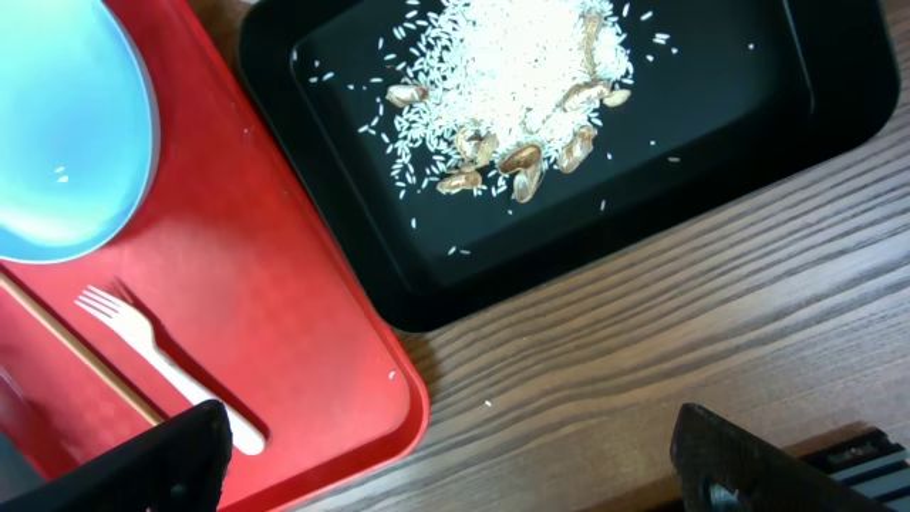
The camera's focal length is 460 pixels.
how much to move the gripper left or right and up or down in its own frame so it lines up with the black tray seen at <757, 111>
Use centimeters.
Right by 16.5 centimeters; up by 3.9 centimeters.
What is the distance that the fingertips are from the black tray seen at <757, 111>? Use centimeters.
About 25.2 centimeters.
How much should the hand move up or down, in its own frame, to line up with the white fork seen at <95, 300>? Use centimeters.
Down by 8.8 centimeters.
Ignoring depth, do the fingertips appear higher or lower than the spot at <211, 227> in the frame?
Lower.
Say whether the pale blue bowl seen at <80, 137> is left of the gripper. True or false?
True.
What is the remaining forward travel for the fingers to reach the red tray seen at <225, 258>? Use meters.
About 0.198 meters.
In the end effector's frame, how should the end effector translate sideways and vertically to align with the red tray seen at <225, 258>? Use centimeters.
Left by 14.8 centimeters; down by 5.5 centimeters.
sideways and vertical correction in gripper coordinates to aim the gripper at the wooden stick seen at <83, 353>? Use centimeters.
Left by 26.2 centimeters; down by 12.7 centimeters.
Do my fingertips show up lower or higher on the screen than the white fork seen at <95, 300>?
Lower.
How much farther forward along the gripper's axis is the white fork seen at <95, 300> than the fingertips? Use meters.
About 0.198 meters.
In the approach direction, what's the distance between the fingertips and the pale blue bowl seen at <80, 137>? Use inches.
About 8.4 inches.
